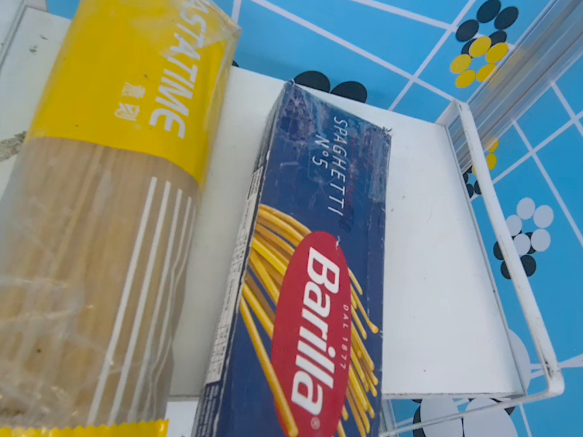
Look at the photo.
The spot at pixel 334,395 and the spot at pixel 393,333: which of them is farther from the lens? spot at pixel 393,333
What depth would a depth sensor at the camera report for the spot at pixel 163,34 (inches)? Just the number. 8.5
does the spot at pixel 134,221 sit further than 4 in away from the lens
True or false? True.
